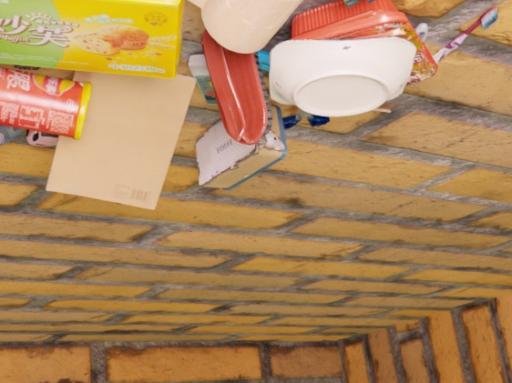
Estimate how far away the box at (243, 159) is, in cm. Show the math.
Opposite edges: (197, 162), (285, 139)
Real size across the line of sight ≈ 13.7 cm
Apparent size = √((285 − 197)² + (162 − 139)²) = 91 px
Focal length ≈ 840 px
Depth = focal length × real size ÷ apparent size = 840 × 13.7 ÷ 91 = 126.5 cm
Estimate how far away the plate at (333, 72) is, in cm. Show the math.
Opposite edges: (268, 77), (411, 72)
Real size across the line of sight ≈ 16.4 cm
Apparent size = √((411 − 268)² + (77 − 72)²) = 143 px
Depth = focal length × real size ÷ apparent size = 840 × 16.4 ÷ 143 = 96.3 cm
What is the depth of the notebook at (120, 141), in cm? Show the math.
Opposite edges: (137, 76), (103, 201)
Real size across the line of sight ≈ 16.6 cm
Apparent size = √((137 − 103)² + (201 − 76)²) = 130 px
Depth = focal length × real size ÷ apparent size = 840 × 16.6 ÷ 130 = 107.3 cm
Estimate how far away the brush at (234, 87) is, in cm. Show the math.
Opposite edges: (207, 31), (236, 141)
Real size across the line of sight ≈ 13.4 cm
Apparent size = √((236 − 207)² + (141 − 31)²) = 114 px
Depth = focal length × real size ÷ apparent size = 840 × 13.4 ÷ 114 = 98.7 cm
